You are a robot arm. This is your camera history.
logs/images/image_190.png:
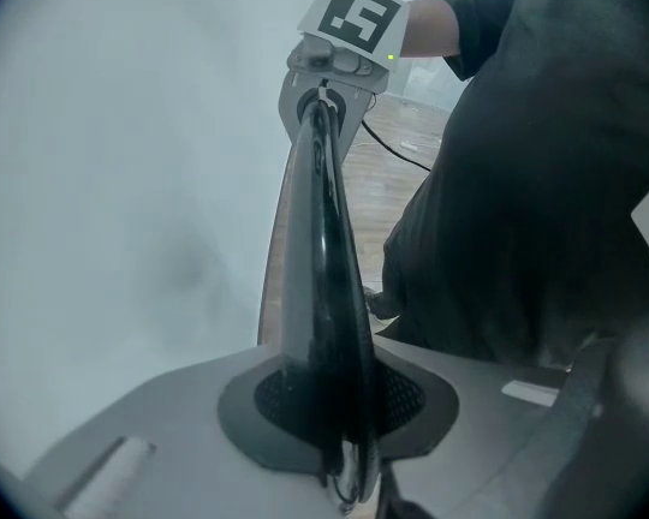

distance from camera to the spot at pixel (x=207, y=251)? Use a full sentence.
The distance between the camera and the spot at pixel (x=207, y=251) comes out to 17.7 in.

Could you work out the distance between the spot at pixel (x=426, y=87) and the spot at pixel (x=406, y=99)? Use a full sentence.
The 3D distance between the spot at pixel (x=426, y=87) and the spot at pixel (x=406, y=99) comes to 23.3 in.

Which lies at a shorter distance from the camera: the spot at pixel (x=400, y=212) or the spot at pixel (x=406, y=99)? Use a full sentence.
The nearer to the camera, of the spot at pixel (x=400, y=212) and the spot at pixel (x=406, y=99), is the spot at pixel (x=400, y=212).

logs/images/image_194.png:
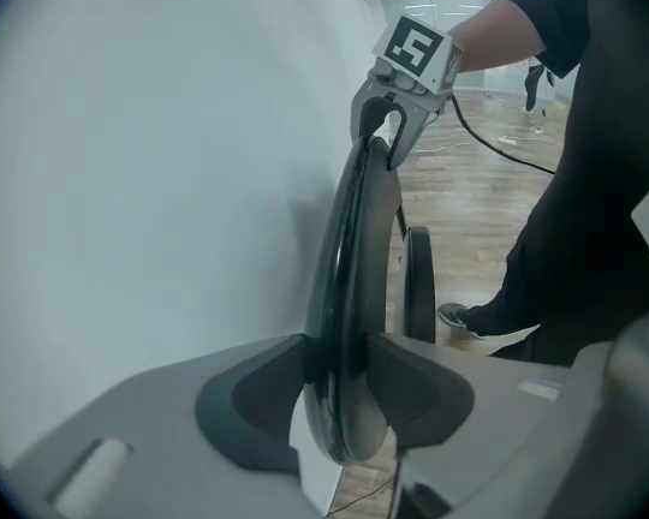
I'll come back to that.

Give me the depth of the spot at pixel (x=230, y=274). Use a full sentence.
The spot at pixel (x=230, y=274) appears at a camera distance of 6.9 in.

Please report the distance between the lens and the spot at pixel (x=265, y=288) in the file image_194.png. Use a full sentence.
The camera is separated from the spot at pixel (x=265, y=288) in the file image_194.png by 8.7 in.

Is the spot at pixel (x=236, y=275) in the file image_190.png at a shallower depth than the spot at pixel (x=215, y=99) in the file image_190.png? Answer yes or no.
No

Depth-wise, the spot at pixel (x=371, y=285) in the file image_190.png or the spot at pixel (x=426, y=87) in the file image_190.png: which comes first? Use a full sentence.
The spot at pixel (x=371, y=285) in the file image_190.png and the spot at pixel (x=426, y=87) in the file image_190.png differ in depth, and the closer of them is the spot at pixel (x=371, y=285) in the file image_190.png.

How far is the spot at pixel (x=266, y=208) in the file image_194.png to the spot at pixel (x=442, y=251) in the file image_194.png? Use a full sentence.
The spot at pixel (x=442, y=251) in the file image_194.png lies at a distance from the spot at pixel (x=266, y=208) in the file image_194.png of about 43.8 in.

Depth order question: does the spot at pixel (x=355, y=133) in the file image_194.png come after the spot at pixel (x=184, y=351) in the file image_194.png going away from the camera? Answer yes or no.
Yes

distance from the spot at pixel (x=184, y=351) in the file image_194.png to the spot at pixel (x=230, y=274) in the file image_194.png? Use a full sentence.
The straight-line distance between the spot at pixel (x=184, y=351) in the file image_194.png and the spot at pixel (x=230, y=274) in the file image_194.png is 3.3 in.

